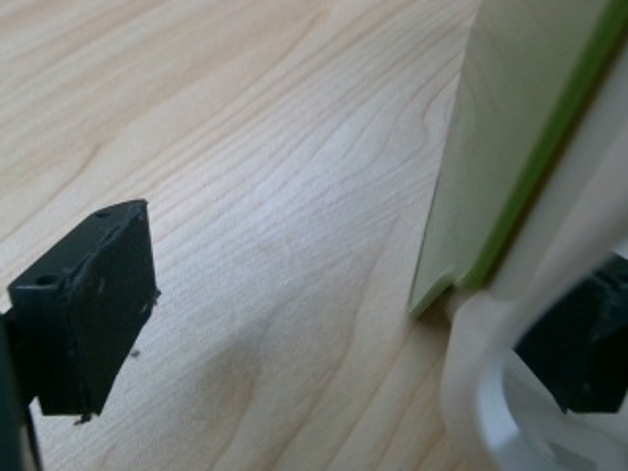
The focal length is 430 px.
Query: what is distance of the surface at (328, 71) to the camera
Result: 0.170 m
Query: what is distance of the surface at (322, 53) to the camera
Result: 0.175 m
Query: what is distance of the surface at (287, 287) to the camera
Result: 0.130 m
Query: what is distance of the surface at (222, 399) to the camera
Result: 0.115 m
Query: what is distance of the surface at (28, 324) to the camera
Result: 0.064 m
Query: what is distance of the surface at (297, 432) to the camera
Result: 0.112 m
